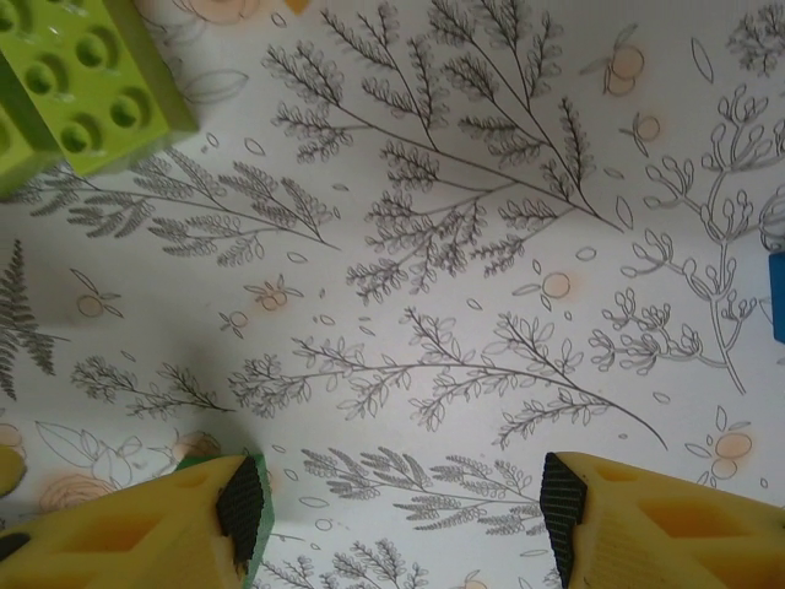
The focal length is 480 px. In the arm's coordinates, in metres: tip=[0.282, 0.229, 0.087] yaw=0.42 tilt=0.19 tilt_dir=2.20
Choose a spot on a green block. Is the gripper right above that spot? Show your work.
Green block: pixel (28, 147)
Going straight down, the gripper lands at: (406, 342)
Offset right in the image ~ -0.104 m
Offset up in the image ~ 0.066 m
Image right, in the arm's axes = (cos(yaw), sin(yaw)) = (cos(0.42), sin(0.42)) = (0.913, 0.408)
Image up, in the arm's axes = (-sin(yaw), cos(yaw)) = (-0.408, 0.913)
Move = offset right * image right + offset up * image up = -0.104 * (0.913, 0.408) + 0.066 * (-0.408, 0.913) = (-0.122, 0.018) m
New position = tip + move = (0.282, 0.229) + (-0.122, 0.018) = (0.160, 0.247) m
Distance to move = sqrt((-0.122)**2 + 0.018**2) = 0.123 m
Lined up (within 0.02 m)? 0.123 >= 0.02, so no
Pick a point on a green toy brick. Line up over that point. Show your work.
Green toy brick: pixel (91, 70)
Going straight down, the gripper lands at: (406, 342)
Offset right in the image ~ -0.082 m
Offset up in the image ~ 0.085 m
Image right, in the arm's axes = (cos(yaw), sin(yaw)) = (cos(0.42), sin(0.42)) = (0.913, 0.408)
Image up, in the arm's axes = (-sin(yaw), cos(yaw)) = (-0.408, 0.913)
Move = offset right * image right + offset up * image up = -0.082 * (0.913, 0.408) + 0.085 * (-0.408, 0.913) = (-0.110, 0.044) m
New position = tip + move = (0.282, 0.229) + (-0.110, 0.044) = (0.172, 0.273) m
Distance to move = sqrt((-0.110)**2 + 0.044**2) = 0.118 m
Lined up to begin with (within 0.02 m)? 0.118 >= 0.02, so no
